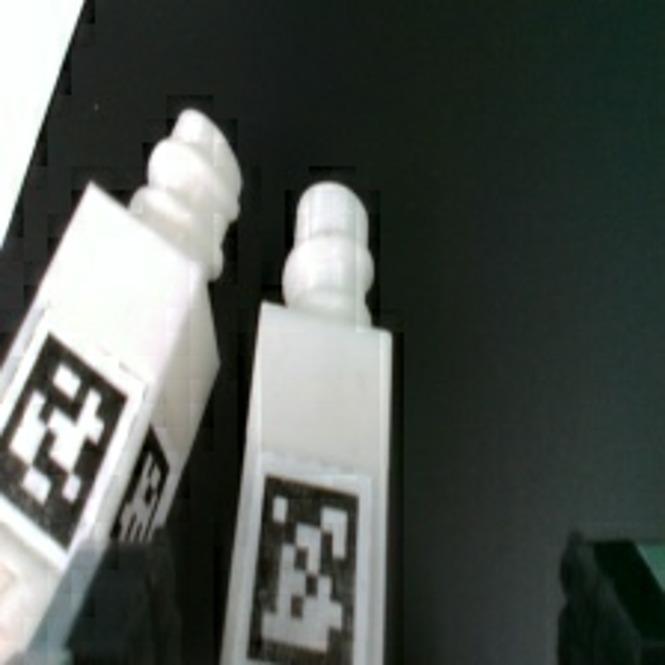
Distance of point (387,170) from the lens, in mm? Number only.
159
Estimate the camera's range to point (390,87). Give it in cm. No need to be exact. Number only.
17
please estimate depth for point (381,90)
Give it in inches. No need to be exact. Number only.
7
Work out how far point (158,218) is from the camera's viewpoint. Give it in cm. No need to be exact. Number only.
12
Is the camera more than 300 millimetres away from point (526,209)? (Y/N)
N
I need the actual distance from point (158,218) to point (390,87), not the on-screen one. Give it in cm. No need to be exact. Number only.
9
